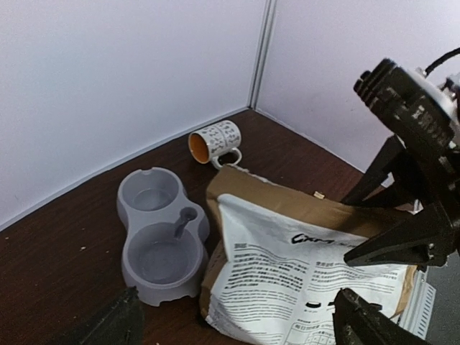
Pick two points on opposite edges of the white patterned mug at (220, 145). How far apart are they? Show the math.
Actual size ≈ 13.9 cm
Edges: (192, 155), (241, 138)
Apparent size = sqrt((241 - 192)^2 + (155 - 138)^2) = 52 px
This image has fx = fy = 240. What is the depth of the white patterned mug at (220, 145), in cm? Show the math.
Depth = focal length * actual size / apparent size = 240 * 13.9 / 52 = 64.2 cm
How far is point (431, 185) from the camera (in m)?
0.114
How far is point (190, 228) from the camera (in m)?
0.424
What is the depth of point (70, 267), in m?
0.365
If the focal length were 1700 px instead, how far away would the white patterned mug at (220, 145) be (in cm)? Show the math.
Depth = focal length * actual size / apparent size = 1700 * 13.9 / 52 = 454.4 cm
